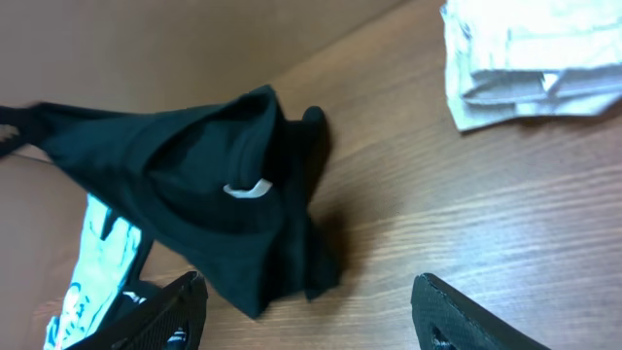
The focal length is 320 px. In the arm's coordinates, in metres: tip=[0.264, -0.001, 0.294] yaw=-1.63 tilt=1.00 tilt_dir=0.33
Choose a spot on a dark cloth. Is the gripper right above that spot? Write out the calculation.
Dark cloth: pixel (156, 160)
Spot straight below the gripper: (455, 319)
Gap right in the image ~ -0.165 m
Gap up in the image ~ 0.107 m
Image right, in the arm's axes = (cos(yaw), sin(yaw)) = (cos(-1.63), sin(-1.63)) = (-0.059, -0.998)
Image up, in the arm's axes = (-sin(yaw), cos(yaw)) = (0.998, -0.059)
Move = gap right * image right + gap up * image up = -0.165 * (-0.059, -0.998) + 0.107 * (0.998, -0.059) = (0.117, 0.158) m
New position = tip + move = (0.264, -0.001) + (0.117, 0.158) = (0.381, 0.157) m
Length of the move = sqrt(0.117**2 + 0.158**2) = 0.197 m
Lined up (within 0.02 m)? 0.197 >= 0.02, so no
